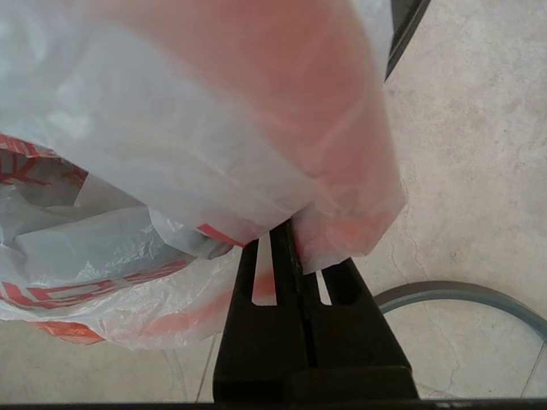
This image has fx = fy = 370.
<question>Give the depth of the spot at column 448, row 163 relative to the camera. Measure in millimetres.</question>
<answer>346 mm</answer>
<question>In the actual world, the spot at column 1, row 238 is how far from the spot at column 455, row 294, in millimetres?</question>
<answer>370 mm</answer>
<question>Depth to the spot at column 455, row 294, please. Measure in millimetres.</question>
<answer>357 mm</answer>
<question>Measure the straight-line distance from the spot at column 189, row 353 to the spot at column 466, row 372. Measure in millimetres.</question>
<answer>283 mm</answer>
